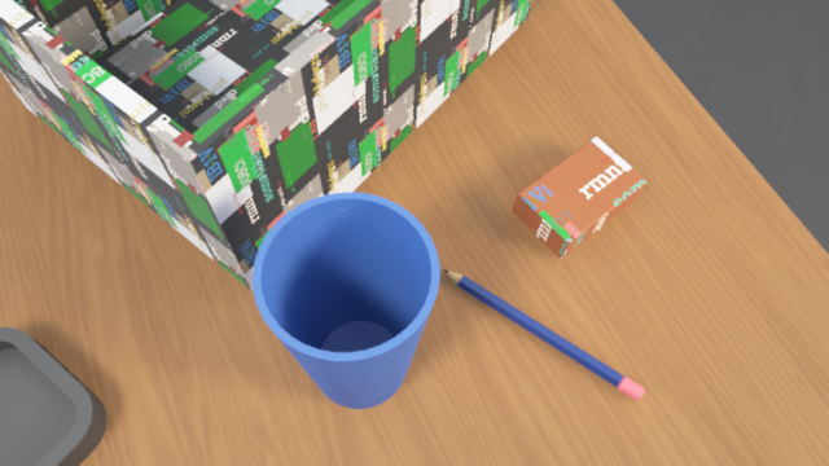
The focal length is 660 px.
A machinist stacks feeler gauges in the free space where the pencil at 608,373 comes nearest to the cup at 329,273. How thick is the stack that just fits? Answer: 4.1 cm
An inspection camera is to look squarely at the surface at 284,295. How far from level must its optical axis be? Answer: 6 degrees
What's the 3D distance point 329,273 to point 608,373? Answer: 14.8 cm
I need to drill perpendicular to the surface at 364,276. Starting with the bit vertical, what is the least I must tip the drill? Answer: 84 degrees
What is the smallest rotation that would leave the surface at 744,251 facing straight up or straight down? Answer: 0 degrees
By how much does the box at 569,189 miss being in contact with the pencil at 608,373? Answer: 4.1 cm
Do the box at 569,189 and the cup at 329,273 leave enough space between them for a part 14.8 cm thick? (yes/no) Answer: No
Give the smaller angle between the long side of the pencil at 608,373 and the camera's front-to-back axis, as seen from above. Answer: 58 degrees
